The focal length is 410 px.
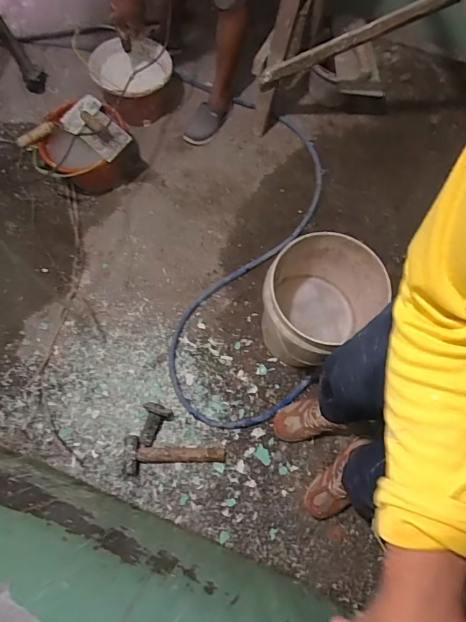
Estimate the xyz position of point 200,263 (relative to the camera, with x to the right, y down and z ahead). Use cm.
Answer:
(-11.2, -16.2, 139.7)

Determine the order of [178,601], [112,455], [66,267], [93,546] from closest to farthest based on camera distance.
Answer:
[178,601] → [93,546] → [112,455] → [66,267]

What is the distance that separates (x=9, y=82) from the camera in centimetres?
156.0

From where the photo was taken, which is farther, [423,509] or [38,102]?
[38,102]

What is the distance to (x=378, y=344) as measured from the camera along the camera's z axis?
64.2 cm

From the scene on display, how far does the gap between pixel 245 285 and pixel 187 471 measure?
24.20 inches

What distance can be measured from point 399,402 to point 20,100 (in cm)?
176.6

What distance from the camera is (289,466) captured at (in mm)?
1210

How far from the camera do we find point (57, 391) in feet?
4.06

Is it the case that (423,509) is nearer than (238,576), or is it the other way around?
(423,509)

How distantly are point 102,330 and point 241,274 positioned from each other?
489 mm

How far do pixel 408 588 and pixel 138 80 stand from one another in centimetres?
144.0

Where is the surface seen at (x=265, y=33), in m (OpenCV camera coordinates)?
(0.121, -1.031, 1.512)

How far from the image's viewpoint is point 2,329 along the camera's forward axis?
1.28 m

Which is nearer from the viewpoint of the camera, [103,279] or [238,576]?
[238,576]

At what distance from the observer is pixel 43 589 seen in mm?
523

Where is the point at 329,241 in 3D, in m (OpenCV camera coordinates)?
(0.251, -0.182, 1.062)

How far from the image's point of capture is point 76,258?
1368mm

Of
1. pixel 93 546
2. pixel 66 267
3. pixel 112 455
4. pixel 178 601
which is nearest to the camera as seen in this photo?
pixel 178 601

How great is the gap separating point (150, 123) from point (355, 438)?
51.33 inches

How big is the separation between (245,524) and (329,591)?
10.96 inches

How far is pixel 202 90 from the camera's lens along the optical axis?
1555 mm

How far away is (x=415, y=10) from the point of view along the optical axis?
99.4 cm
